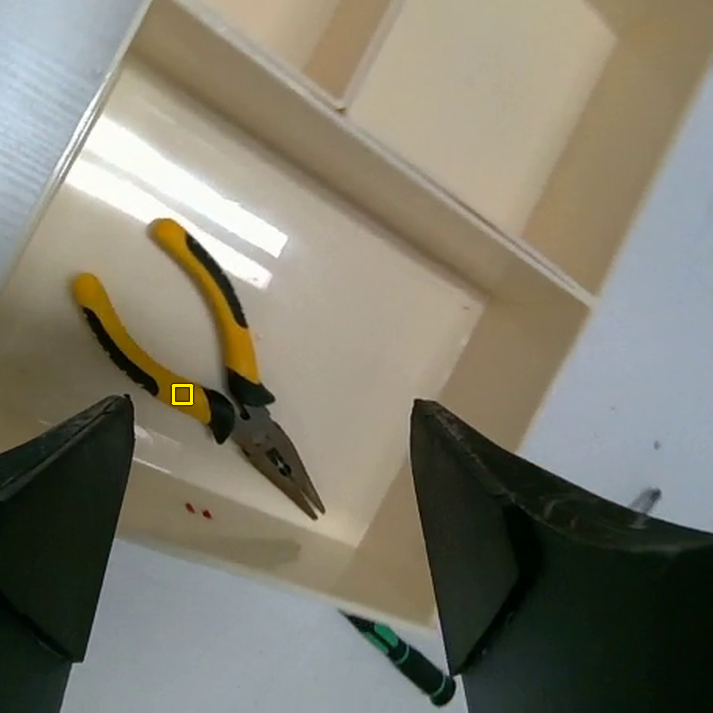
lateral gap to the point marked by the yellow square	Left 4.2cm
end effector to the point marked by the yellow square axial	7.1cm
